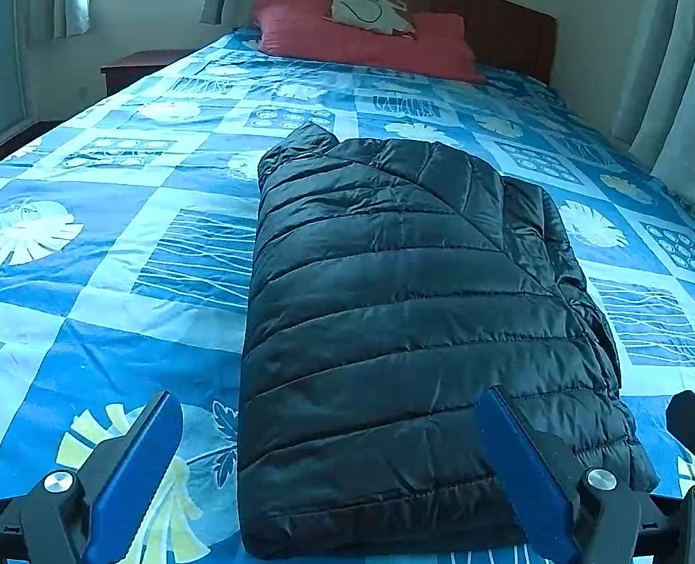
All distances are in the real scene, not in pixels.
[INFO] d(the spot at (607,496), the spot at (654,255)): 66 cm
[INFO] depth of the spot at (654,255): 54 cm
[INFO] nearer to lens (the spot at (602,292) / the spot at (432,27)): the spot at (602,292)
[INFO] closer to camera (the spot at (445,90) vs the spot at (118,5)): the spot at (445,90)
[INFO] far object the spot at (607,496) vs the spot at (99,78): the spot at (99,78)
